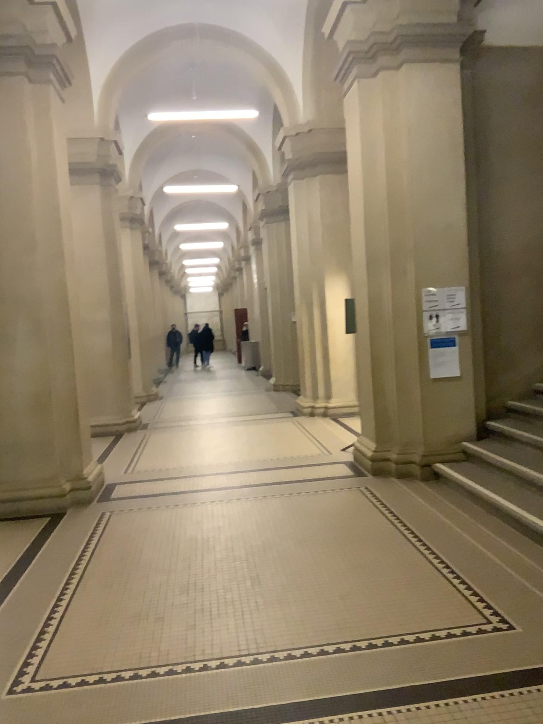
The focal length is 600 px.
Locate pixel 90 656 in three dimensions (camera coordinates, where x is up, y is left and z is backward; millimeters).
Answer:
(-1477, 879, -2955)

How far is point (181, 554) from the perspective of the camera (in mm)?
4207

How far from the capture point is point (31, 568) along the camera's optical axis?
4074 millimetres

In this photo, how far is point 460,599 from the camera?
3301mm

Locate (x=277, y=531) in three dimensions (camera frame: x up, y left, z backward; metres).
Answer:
(-1.34, -0.05, -4.55)

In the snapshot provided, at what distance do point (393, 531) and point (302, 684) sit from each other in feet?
6.33

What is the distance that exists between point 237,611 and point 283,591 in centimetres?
33

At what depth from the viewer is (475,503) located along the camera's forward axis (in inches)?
189

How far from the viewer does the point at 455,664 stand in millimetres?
2703

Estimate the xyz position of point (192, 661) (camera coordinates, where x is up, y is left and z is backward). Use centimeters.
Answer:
(-145, 37, -285)

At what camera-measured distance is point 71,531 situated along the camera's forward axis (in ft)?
15.7

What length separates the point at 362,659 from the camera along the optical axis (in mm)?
2781

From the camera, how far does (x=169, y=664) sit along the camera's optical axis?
2836 mm

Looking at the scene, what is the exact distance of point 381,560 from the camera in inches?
154
